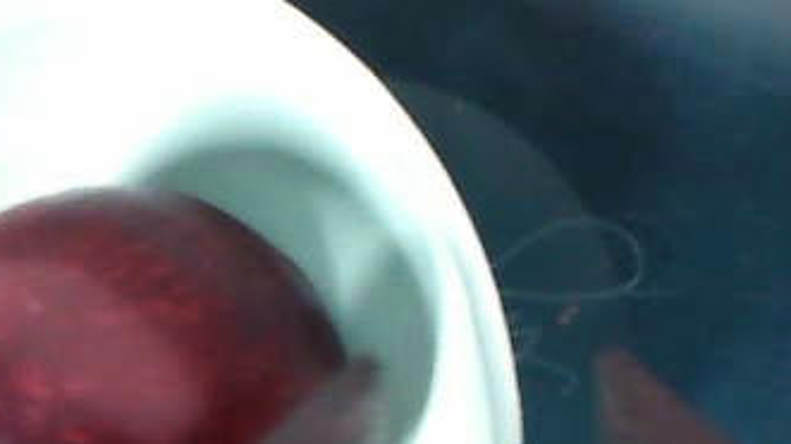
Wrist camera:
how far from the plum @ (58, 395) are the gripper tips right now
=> about 5 centimeters
